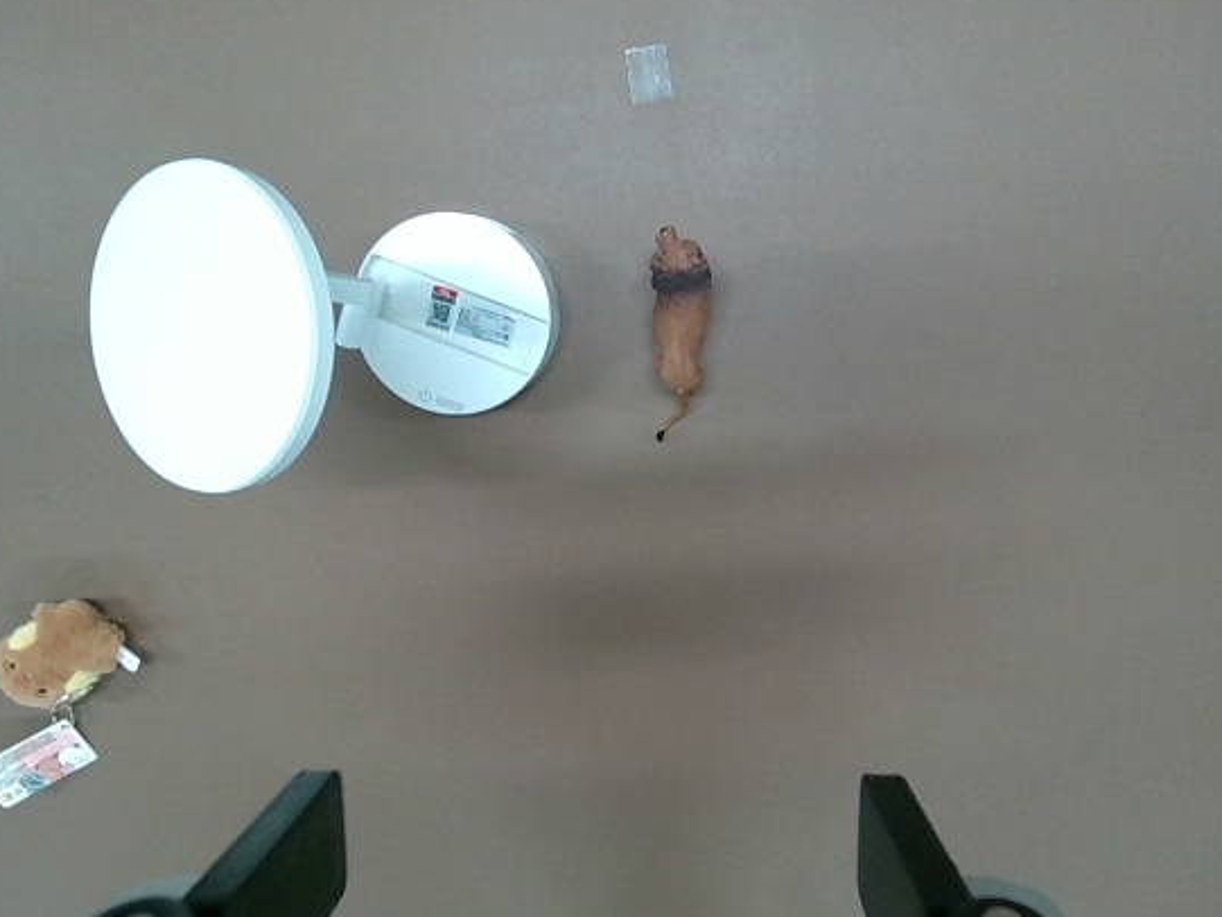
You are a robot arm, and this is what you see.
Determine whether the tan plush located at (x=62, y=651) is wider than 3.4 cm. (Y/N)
Y

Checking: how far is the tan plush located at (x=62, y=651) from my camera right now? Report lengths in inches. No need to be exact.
23 in

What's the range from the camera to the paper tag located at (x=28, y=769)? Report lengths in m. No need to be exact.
0.62 m

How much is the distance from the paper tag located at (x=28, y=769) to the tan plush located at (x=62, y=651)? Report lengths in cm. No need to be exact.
12 cm

